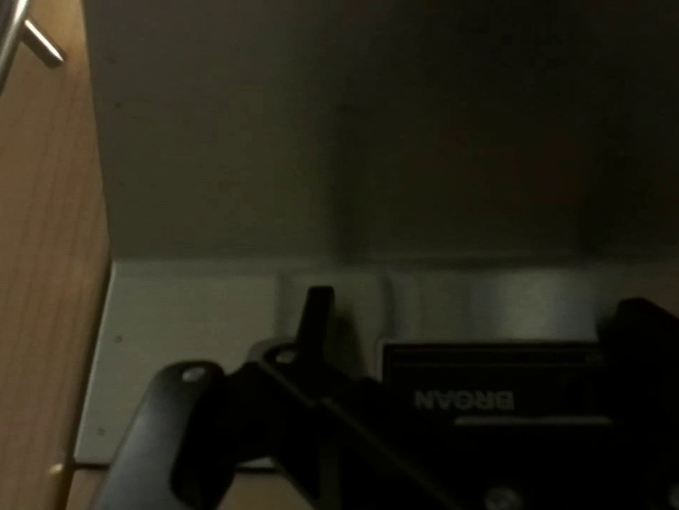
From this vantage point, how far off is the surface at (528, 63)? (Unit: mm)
Close to 121 mm.
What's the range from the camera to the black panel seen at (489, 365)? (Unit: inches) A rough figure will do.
The camera is 6 in from the black panel seen at (489, 365).
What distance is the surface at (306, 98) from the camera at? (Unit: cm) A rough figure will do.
Close to 13 cm.
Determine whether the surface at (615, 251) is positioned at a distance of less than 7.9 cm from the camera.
No
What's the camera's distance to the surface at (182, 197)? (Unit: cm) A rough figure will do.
Its depth is about 16 cm.
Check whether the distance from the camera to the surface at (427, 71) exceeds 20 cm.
No
